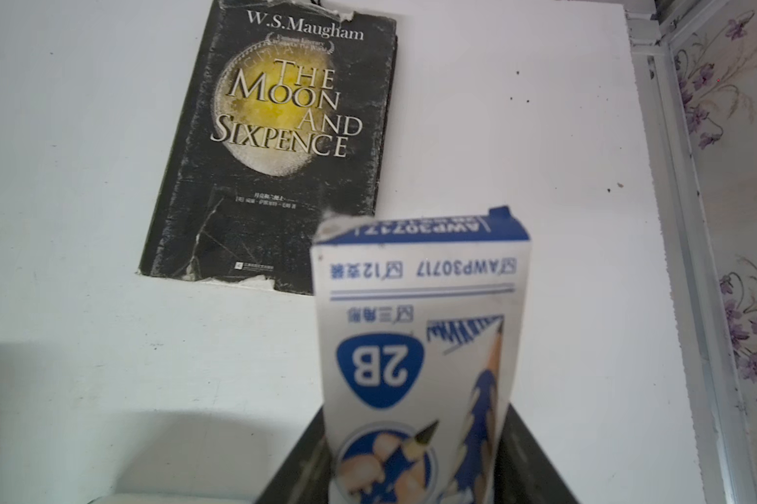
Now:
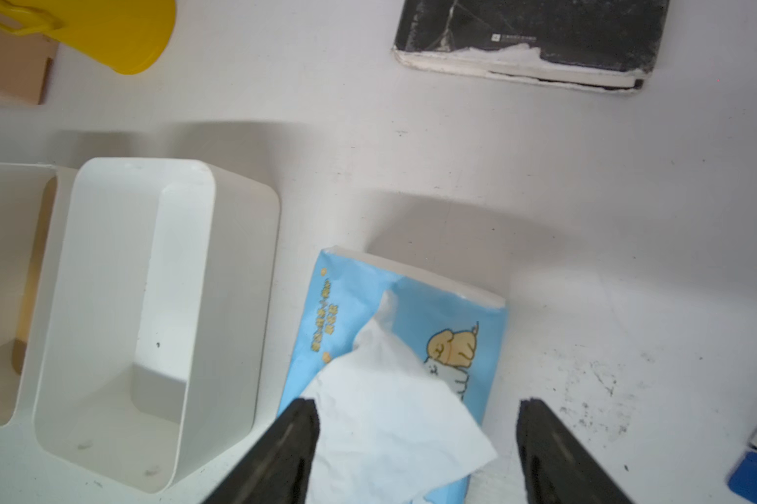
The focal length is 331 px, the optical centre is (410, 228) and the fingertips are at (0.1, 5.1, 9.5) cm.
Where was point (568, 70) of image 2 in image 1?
[300, 294]
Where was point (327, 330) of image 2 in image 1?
out of view
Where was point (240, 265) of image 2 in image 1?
out of view
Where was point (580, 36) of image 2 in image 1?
[308, 267]
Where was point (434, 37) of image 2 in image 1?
[180, 263]
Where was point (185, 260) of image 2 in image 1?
out of view
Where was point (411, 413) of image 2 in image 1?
out of view
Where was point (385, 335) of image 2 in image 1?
out of view
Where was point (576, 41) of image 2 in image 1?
[305, 272]
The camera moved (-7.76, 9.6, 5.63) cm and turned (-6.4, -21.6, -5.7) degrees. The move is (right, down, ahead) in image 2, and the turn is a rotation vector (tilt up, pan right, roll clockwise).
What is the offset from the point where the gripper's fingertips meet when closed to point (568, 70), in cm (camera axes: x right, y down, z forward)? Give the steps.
In image 1: (300, 294)
Lens distortion: small, but non-square pixels can throw off triangulation
Depth ≈ 18.7 cm
Right of the camera ≈ 8.9 cm
Down from the camera ≈ -8.3 cm
Offset = (right, down, depth) − fingertips = (8.9, -8.3, 18.7) − (0.1, 5.1, 9.5) = (8.8, -13.4, 9.2) cm
Between the fingers? no
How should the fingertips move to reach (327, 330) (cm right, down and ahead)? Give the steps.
In image 1: out of view, so can't triangulate
Depth ≈ 16.9 cm
Right of the camera ≈ -4.2 cm
Down from the camera ≈ 4.9 cm
Offset = (right, down, depth) − fingertips = (-4.2, 4.9, 16.9) − (0.1, 5.1, 9.5) = (-4.3, -0.2, 7.4) cm
Between the fingers? no
